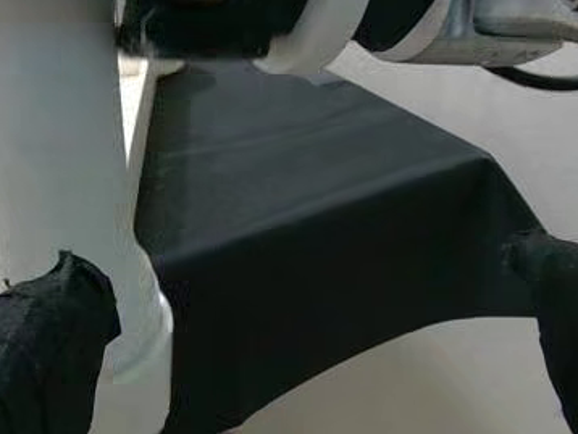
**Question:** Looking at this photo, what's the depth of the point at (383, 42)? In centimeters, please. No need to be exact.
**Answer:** Roughly 16 cm.

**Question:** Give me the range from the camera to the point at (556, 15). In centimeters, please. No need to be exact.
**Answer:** About 15 cm.

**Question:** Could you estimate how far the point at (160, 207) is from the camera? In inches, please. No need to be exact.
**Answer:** Close to 12 in.

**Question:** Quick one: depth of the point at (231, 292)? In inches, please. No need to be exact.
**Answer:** The point at (231, 292) sits about 11 in away.

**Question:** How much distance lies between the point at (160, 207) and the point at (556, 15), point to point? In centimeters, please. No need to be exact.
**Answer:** Roughly 19 cm.

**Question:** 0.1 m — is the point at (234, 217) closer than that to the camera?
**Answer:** no

